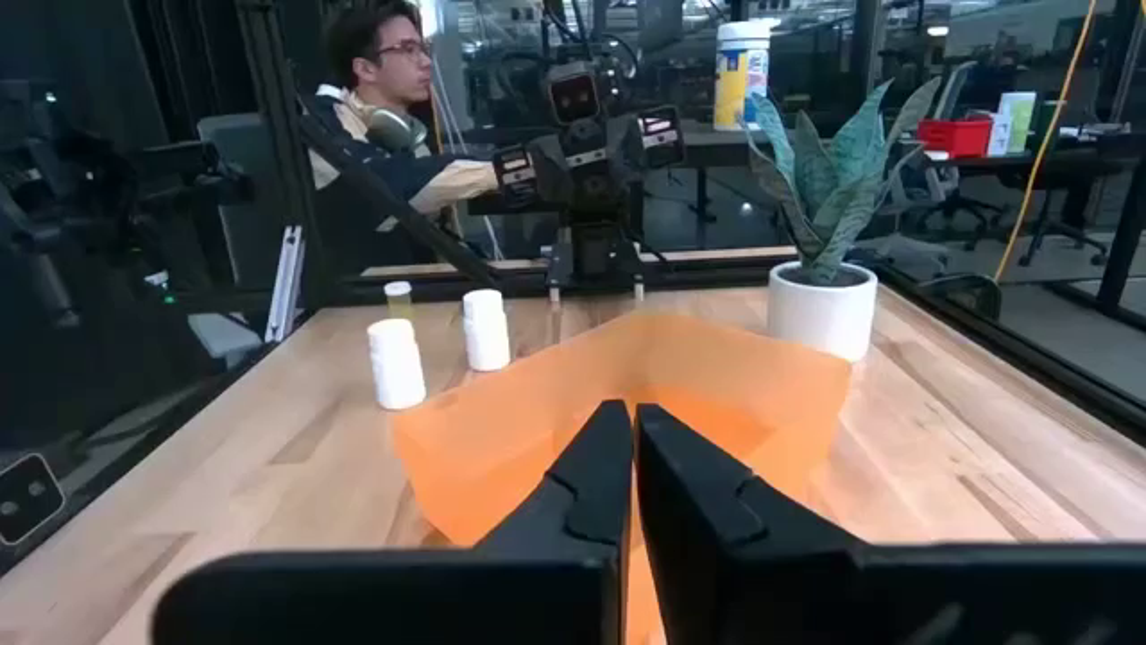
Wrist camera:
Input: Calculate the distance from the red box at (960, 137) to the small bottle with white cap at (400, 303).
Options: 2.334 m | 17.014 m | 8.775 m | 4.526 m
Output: 2.334 m
